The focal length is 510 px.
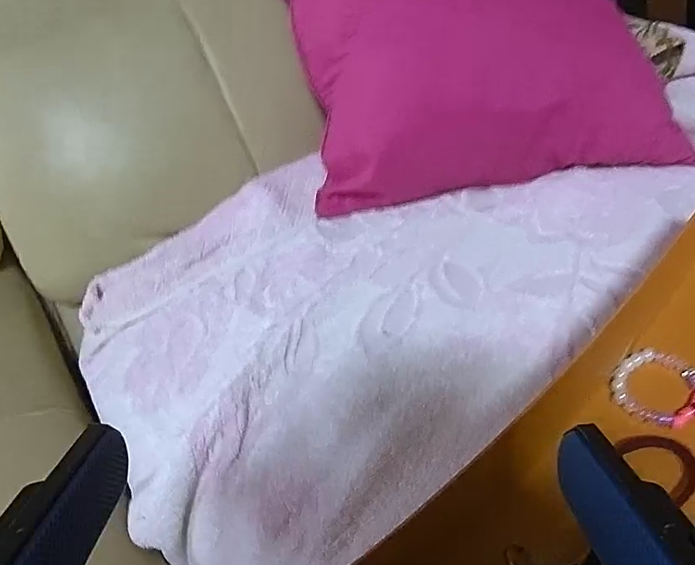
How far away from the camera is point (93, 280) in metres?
0.391

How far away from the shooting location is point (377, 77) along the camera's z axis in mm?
366

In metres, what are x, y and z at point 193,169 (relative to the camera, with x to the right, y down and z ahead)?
(-0.133, -0.098, 0.417)

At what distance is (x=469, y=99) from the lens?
0.366m

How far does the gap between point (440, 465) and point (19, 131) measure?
442 millimetres

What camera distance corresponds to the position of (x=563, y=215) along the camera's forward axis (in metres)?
0.369

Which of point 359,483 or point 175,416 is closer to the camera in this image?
point 359,483

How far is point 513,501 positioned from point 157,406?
22.2 centimetres

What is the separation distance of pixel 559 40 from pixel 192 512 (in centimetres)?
45.7

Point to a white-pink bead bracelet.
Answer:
(663, 385)

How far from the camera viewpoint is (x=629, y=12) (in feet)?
2.433

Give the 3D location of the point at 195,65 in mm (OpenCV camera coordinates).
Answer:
(-137, -197, 416)

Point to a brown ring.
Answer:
[671,456]

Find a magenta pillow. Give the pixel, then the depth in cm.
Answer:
[464, 46], 36.5 cm

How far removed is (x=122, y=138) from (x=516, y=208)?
0.335m

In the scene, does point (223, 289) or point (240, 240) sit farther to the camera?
point (240, 240)

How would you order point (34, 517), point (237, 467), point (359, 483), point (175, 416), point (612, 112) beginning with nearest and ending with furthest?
point (34, 517)
point (359, 483)
point (237, 467)
point (175, 416)
point (612, 112)

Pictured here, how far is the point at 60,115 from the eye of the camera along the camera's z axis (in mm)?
386

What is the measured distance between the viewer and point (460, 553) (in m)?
0.184

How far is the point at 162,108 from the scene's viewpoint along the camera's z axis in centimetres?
40.6
